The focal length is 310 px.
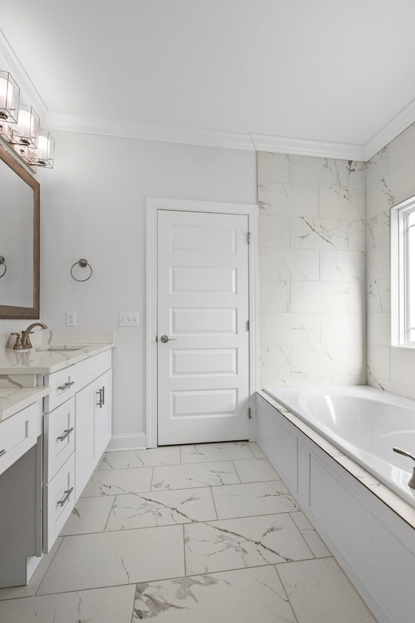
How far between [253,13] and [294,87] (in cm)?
61

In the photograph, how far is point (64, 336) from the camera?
239 centimetres

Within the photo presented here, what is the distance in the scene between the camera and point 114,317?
248cm

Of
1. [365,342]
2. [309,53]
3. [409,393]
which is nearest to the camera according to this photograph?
[309,53]

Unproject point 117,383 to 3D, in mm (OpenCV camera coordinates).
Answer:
(-710, 573, 2493)

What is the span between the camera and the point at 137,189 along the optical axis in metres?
2.53

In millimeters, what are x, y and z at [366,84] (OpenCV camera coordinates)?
(1056, -1501, 2049)

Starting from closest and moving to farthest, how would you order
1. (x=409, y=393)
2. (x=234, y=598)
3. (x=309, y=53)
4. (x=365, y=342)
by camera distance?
(x=234, y=598) < (x=309, y=53) < (x=409, y=393) < (x=365, y=342)

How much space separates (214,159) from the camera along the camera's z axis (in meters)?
2.63

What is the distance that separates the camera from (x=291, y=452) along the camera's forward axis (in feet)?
6.13

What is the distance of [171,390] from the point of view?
8.39 feet

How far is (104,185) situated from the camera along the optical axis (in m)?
2.50

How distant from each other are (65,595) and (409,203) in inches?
121

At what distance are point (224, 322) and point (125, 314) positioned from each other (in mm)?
808

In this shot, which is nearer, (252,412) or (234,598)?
(234,598)

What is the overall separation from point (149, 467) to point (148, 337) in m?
0.95

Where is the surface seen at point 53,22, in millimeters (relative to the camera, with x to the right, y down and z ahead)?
(-805, -1509, 1665)

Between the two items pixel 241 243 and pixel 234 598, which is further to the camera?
pixel 241 243

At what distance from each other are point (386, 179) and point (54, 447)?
9.76 ft

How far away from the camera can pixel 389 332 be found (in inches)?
99.8

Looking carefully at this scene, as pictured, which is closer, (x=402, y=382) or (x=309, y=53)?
(x=309, y=53)

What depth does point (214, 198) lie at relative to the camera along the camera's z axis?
262 cm

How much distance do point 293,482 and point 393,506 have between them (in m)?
0.86
